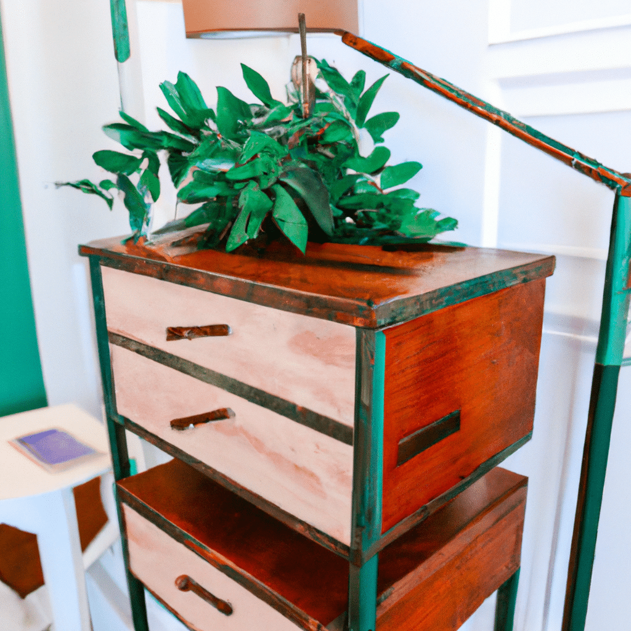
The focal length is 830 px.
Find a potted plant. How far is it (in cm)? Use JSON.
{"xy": [269, 164], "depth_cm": 92.6}
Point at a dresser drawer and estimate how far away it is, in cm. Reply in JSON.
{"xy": [249, 342], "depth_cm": 90.3}
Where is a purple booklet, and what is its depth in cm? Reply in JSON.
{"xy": [54, 449], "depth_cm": 142.4}
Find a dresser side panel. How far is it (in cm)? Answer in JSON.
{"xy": [462, 382], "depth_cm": 89.9}
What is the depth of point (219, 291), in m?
0.906
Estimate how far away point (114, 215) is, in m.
1.697
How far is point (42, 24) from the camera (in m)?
1.572
